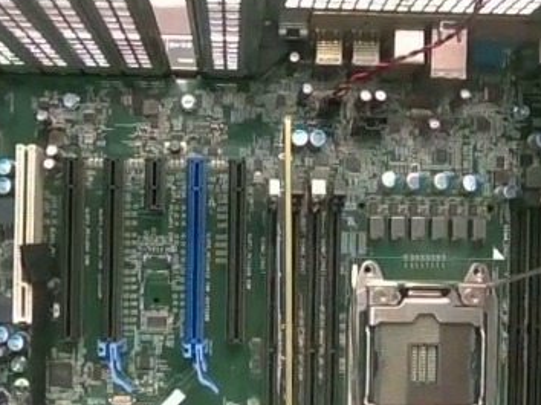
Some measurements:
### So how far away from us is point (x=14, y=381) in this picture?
11.4 inches

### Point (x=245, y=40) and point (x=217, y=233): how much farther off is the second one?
1.7 inches

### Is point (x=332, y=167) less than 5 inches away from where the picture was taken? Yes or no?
no

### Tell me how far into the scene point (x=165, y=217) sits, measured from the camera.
11.9 inches

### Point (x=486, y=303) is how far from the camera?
12.0 inches

